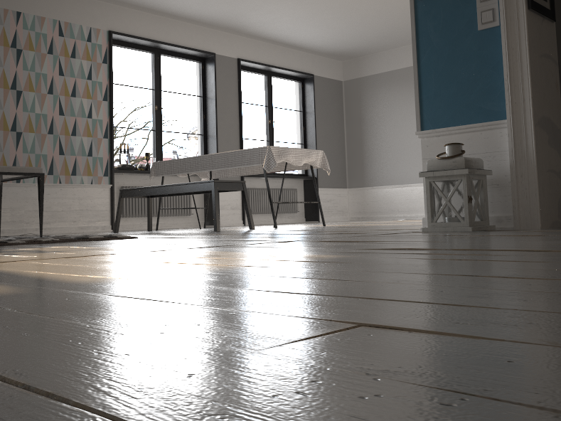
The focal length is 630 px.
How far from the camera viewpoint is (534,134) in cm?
331

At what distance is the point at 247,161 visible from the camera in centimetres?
612

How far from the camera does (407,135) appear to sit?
10801 mm

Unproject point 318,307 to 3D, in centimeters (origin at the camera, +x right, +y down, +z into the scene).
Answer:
(4, 11, 75)

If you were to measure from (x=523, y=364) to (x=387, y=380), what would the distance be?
11cm

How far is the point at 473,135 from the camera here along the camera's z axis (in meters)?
3.57

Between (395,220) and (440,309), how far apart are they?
8.75m

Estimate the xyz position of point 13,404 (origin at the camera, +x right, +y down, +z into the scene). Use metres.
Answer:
(-0.16, 0.12, 0.39)

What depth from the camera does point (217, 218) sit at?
5.53 meters

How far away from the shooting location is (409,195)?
35.4ft

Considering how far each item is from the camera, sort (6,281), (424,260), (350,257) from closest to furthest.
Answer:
(6,281) → (424,260) → (350,257)

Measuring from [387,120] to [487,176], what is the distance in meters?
7.71

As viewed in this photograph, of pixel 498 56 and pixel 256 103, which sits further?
pixel 256 103

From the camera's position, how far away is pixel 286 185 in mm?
10921

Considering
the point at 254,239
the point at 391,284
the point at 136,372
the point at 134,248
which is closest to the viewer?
the point at 136,372

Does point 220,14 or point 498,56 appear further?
point 220,14

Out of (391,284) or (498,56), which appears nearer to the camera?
(391,284)

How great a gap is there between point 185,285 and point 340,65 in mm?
11102

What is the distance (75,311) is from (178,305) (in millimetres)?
126

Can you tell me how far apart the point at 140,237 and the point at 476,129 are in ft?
7.91

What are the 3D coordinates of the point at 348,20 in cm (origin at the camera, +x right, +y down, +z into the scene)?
(102, -283, 924)

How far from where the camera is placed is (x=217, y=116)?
9.39 meters

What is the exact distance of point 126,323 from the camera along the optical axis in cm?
68
